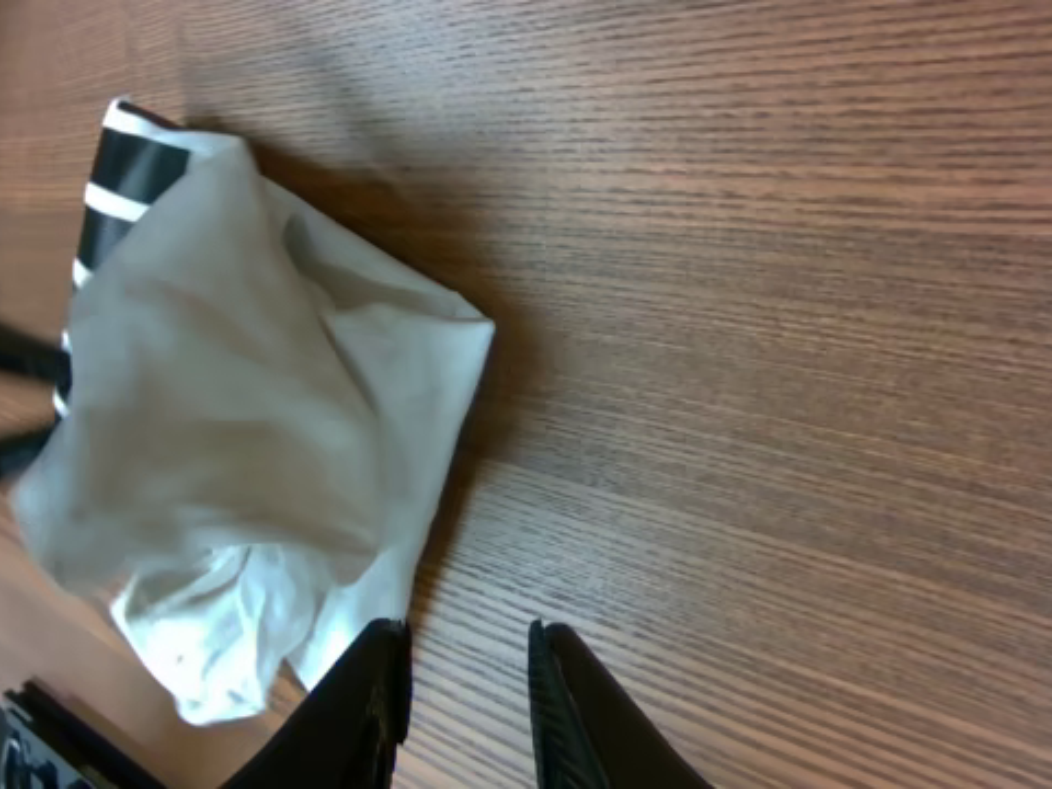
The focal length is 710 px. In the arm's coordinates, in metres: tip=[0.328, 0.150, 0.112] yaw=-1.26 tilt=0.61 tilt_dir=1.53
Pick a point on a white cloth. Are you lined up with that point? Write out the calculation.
White cloth: at (235, 478)
Going straight down, the gripper lands at: (717, 434)
Gap right in the image ~ -0.126 m
Gap up in the image ~ -0.019 m
Image right, in the arm's axes = (cos(yaw), sin(yaw)) = (cos(-1.26), sin(-1.26)) = (0.306, -0.952)
Image up, in the arm's axes = (-sin(yaw), cos(yaw)) = (0.952, 0.306)
Move = gap right * image right + gap up * image up = -0.126 * (0.306, -0.952) + (-0.019) * (0.952, 0.306) = (-0.057, 0.114) m
New position = tip + move = (0.328, 0.150) + (-0.057, 0.114) = (0.271, 0.264) m
Length of the move = sqrt((-0.057)**2 + 0.114**2) = 0.127 m
Lined up (within 0.02 m)? 0.127 >= 0.02, so no
